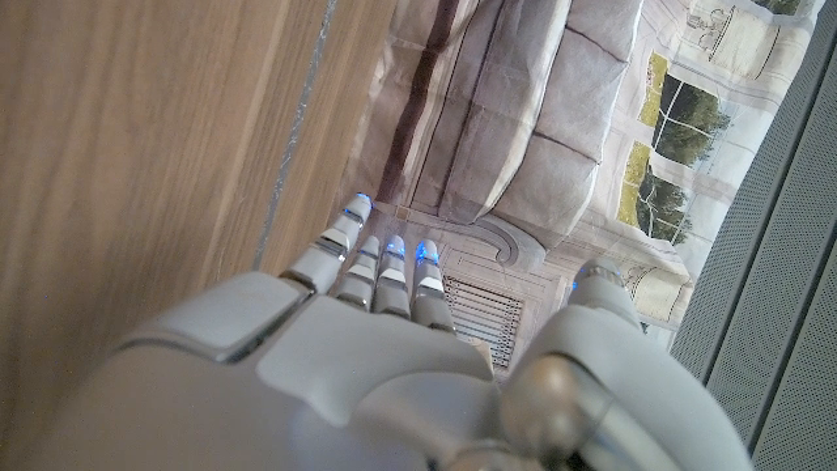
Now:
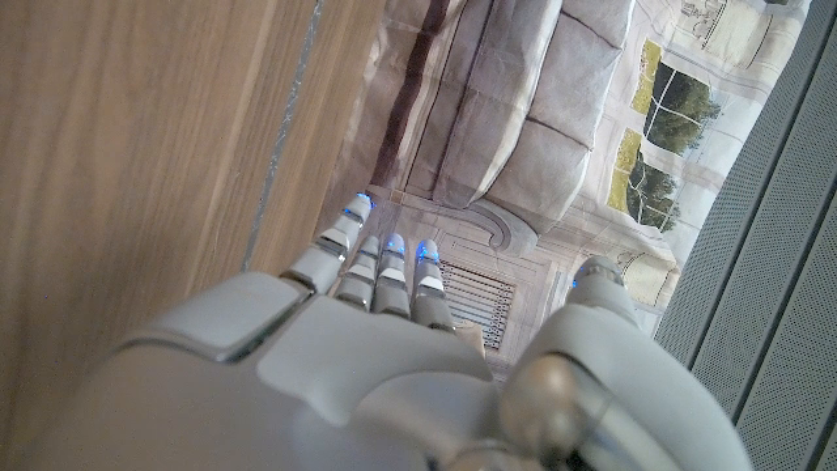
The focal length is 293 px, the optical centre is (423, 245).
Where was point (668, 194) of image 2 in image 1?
[679, 206]
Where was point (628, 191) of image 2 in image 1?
[638, 204]
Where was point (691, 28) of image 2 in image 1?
[697, 40]
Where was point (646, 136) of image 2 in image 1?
[655, 148]
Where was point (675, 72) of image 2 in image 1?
[682, 84]
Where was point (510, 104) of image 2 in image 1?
[516, 119]
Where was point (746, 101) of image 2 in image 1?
[756, 111]
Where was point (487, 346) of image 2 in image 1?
[495, 364]
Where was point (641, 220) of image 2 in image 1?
[652, 233]
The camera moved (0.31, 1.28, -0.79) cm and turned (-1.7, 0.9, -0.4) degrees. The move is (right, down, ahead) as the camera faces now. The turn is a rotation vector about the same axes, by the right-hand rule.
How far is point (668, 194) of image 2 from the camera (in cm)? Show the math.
Match in image 1: (679, 206)
Lens distortion: small
Without the rotation = (679, 206) rotated by (1.7, -0.9, 0.4) degrees = (672, 199)
Parallax in y = 199 - 194 = 5 px, too small to triangulate
Depth by eye: about 66.3 cm
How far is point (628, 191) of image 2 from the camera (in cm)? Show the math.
Match in image 1: (638, 204)
Lens distortion: small
Without the rotation = (638, 204) rotated by (1.7, -0.9, 0.4) degrees = (632, 197)
Parallax in y = 197 - 191 = 6 px, too small to triangulate
Depth by eye: about 59.9 cm
